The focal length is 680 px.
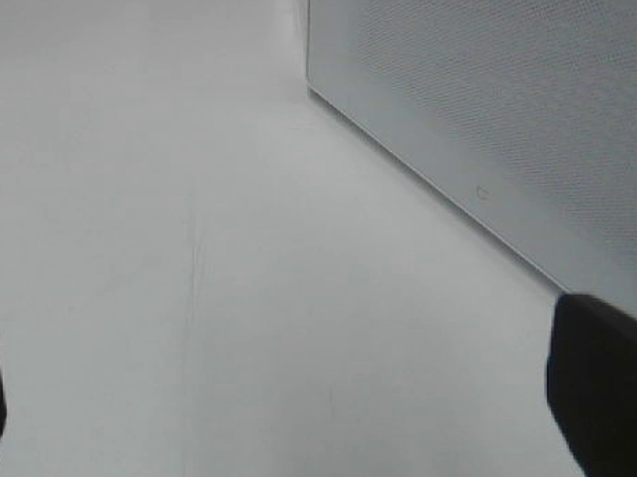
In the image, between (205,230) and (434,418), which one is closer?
(434,418)

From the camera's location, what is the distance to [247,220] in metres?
0.481

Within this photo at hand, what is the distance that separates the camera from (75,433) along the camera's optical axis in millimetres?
381

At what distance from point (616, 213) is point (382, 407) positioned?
0.539ft

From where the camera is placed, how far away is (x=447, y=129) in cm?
45.1

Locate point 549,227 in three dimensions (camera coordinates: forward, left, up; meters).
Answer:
(0.422, -0.138, 0.007)

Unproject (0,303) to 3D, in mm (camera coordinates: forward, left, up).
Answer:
(432, 203, -42)

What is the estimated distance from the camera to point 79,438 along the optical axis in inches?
14.90

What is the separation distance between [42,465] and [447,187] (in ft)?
1.010

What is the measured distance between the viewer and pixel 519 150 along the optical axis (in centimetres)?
40.8

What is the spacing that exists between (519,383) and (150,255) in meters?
0.245

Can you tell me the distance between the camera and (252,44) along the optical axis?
2.021 ft

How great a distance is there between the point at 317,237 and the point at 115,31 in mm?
314

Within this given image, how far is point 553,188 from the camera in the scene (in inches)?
15.86

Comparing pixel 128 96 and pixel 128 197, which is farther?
pixel 128 96

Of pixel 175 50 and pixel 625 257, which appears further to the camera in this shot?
pixel 175 50

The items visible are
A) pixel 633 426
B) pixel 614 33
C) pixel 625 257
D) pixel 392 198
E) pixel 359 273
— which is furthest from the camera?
pixel 392 198

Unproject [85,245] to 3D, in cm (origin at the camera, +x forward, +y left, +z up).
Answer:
(46.3, 16.0, -0.5)

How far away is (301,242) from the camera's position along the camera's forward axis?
0.470 m

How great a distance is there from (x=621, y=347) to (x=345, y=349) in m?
0.320

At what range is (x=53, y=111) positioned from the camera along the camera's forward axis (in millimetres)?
552

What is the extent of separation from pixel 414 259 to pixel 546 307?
8.5 cm

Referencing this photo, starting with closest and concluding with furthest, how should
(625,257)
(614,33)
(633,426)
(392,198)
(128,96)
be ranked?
1. (633,426)
2. (614,33)
3. (625,257)
4. (392,198)
5. (128,96)
